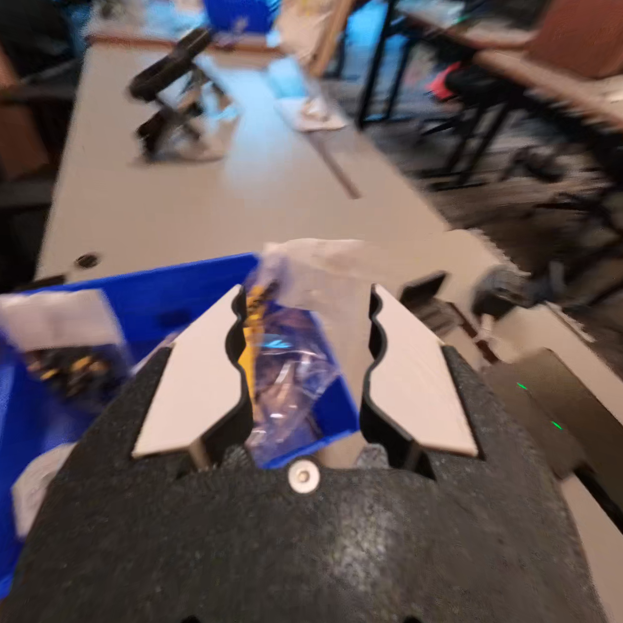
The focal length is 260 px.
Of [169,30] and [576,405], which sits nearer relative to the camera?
[576,405]

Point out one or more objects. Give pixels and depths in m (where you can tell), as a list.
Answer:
- blue bin [152,296]: 0.283 m
- clear plastic bag [290,364]

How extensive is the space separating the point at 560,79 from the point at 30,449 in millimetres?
2146

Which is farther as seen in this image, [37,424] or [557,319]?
[557,319]

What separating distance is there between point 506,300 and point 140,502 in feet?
1.49

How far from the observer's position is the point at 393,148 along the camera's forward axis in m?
2.35

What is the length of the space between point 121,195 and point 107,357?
0.43 meters

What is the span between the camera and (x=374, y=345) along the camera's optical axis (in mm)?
109

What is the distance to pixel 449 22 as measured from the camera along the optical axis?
1.61 metres

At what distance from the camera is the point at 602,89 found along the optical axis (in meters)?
1.22

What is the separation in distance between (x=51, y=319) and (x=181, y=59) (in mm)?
588

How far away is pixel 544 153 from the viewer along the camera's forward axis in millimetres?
2630

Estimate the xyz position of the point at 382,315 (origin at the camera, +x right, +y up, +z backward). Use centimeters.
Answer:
(2.9, -0.2, -10.8)

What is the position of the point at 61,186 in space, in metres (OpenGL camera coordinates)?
(-0.484, 0.242, -0.507)

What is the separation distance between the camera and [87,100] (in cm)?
71.7

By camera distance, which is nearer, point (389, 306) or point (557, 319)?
point (389, 306)

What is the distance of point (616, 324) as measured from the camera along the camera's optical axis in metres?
1.45

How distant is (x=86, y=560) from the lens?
0.142ft
